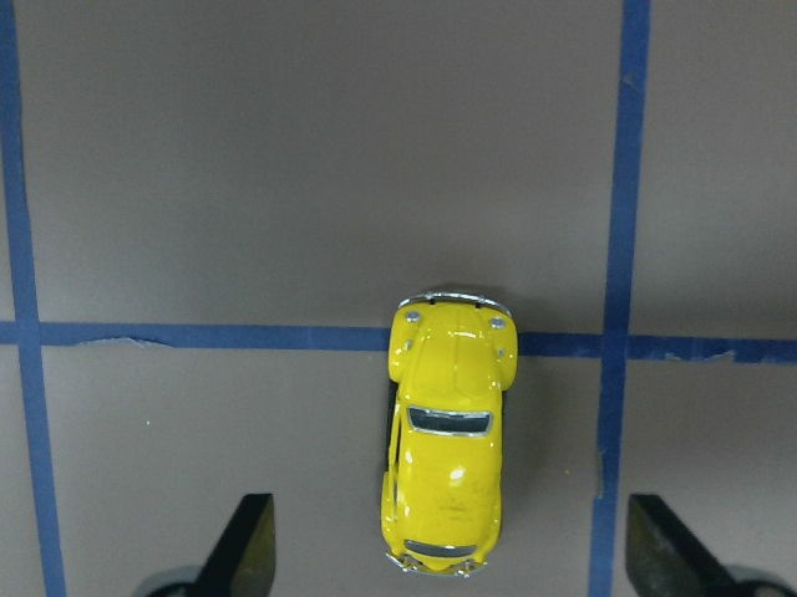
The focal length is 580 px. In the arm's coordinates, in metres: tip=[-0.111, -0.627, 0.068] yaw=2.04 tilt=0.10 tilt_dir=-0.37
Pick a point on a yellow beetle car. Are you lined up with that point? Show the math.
Yellow beetle car: at (452, 357)
Going straight down, the gripper lands at: (446, 454)
Gap right in the picture ≈ 0.002 m
Gap up in the picture ≈ 0.032 m
Picture right, in the arm's axes = (cos(yaw), sin(yaw)) = (cos(2.04), sin(2.04)) = (-0.452, 0.892)
Picture up, in the arm's axes = (-sin(yaw), cos(yaw)) = (-0.892, -0.452)
Move = gap right · picture right + gap up · picture up = 0.002 · (-0.452, 0.892) + 0.032 · (-0.892, -0.452) = (-0.029, -0.013) m
Target = tip + move = (-0.111, -0.627) + (-0.029, -0.013) = (-0.140, -0.640) m
Length of the move = √((-0.029)² + (-0.013)²) = 0.032 m
Lined up (within 0.02 m)? 0.032 ≥ 0.02, so no
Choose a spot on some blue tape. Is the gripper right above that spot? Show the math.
Blue tape: at (18, 218)
Going straight down, the gripper lands at: (446, 454)
Gap right in the picture ≈ -0.167 m
Gap up in the picture ≈ 0.078 m
Picture right, in the arm's axes = (cos(yaw), sin(yaw)) = (cos(2.04), sin(2.04)) = (-0.452, 0.892)
Picture up, in the arm's axes = (-sin(yaw), cos(yaw)) = (-0.892, -0.452)
Move = gap right · picture right + gap up · picture up = -0.167 · (-0.452, 0.892) + 0.078 · (-0.892, -0.452) = (0.006, -0.184) m
Target = tip + move = (-0.111, -0.627) + (0.006, -0.184) = (-0.105, -0.811) m
Length of the move = √(0.006² + (-0.184)²) = 0.184 m
Lined up (within 0.02 m)? 0.184 ≥ 0.02, so no
